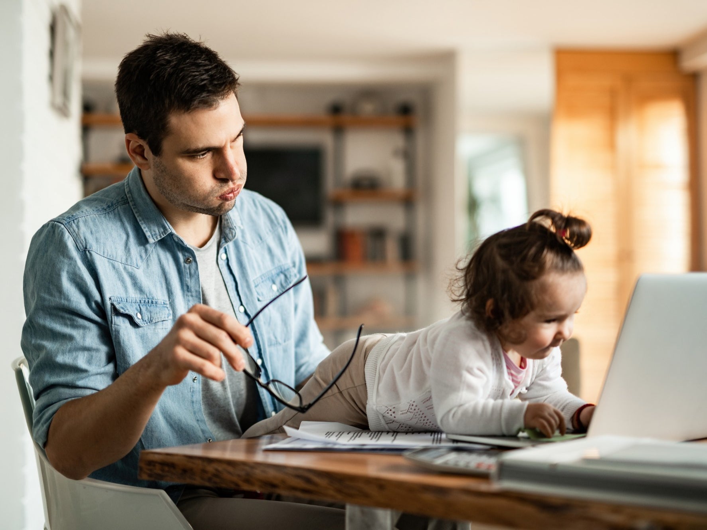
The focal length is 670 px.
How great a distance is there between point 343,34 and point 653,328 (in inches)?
187

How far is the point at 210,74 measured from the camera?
1.18 meters

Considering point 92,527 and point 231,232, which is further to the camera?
point 231,232

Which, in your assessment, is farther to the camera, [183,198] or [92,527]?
[183,198]

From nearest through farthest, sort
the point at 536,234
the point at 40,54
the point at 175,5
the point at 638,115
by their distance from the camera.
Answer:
1. the point at 536,234
2. the point at 40,54
3. the point at 175,5
4. the point at 638,115

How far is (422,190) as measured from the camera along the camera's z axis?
6.60 metres

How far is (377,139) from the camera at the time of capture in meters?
6.50

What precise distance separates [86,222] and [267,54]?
190 inches

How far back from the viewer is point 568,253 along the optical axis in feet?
2.87

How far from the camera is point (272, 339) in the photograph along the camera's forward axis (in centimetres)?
136

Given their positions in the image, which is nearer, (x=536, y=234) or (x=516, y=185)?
(x=536, y=234)

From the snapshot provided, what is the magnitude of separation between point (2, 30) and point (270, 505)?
2220 mm

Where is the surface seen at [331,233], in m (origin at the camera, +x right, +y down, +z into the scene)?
(-0.21, -0.30, 6.51)

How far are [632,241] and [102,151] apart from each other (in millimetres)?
4764

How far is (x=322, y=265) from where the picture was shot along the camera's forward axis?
20.2 ft

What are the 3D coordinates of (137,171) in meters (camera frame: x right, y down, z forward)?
(-0.41, -0.18, 1.29)

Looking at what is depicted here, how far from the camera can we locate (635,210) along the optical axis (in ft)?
17.5

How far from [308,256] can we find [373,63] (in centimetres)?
186

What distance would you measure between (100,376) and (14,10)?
6.57ft

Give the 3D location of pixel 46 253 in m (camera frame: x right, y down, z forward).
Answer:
(-0.50, -0.02, 1.09)

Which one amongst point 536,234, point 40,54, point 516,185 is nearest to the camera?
point 536,234

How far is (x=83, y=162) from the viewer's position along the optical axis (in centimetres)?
628

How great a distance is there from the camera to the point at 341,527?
39.5 inches
